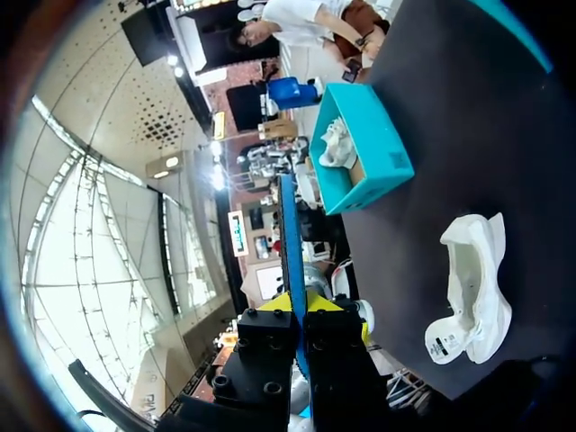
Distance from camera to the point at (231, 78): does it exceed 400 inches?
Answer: Nope
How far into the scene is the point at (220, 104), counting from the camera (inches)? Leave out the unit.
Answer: 218.5
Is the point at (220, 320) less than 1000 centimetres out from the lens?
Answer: Yep
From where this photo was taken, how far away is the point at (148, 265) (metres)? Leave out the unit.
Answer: 4.289
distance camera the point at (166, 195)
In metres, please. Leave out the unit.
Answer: 5.693
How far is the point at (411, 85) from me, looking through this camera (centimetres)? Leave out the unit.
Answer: 28.4
